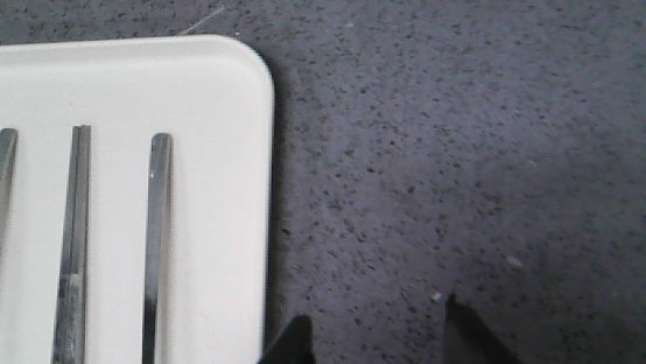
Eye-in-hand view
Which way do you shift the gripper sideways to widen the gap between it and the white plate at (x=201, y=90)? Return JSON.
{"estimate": "right"}
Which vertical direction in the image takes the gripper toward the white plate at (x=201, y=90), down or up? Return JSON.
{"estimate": "up"}
